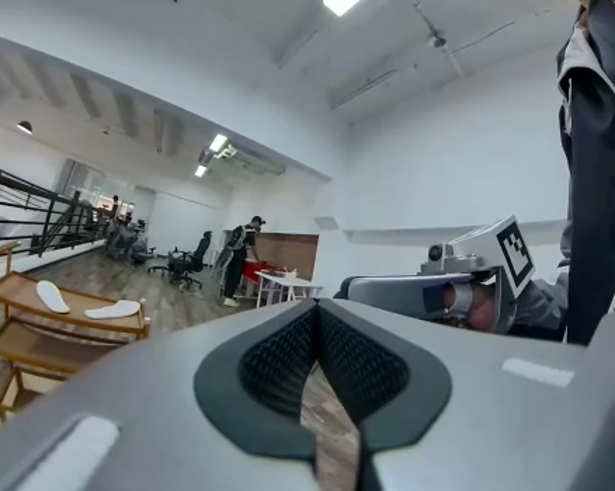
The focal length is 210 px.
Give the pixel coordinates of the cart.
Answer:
(3, 321)

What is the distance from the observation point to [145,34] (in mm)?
1084

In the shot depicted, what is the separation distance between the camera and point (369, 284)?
16.8 centimetres

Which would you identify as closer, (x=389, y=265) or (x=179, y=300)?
(x=389, y=265)

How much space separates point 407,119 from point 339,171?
1074 mm

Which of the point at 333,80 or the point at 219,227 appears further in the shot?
the point at 219,227

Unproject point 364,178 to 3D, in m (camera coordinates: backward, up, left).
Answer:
(-2.384, 0.784, -0.687)

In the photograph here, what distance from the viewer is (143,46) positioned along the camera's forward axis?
1123 millimetres

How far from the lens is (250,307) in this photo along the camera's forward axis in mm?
3618

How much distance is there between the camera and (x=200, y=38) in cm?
139.0

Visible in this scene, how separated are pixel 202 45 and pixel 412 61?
2.229 meters

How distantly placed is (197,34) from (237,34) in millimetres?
485

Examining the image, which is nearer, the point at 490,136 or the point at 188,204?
the point at 490,136

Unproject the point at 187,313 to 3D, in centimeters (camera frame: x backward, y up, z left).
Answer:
(-265.4, -96.3, 158.1)

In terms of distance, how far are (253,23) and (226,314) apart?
383.6 cm

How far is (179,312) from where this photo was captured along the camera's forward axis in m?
2.602

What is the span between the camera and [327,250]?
109.06 inches

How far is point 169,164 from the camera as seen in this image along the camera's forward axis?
530.9 centimetres
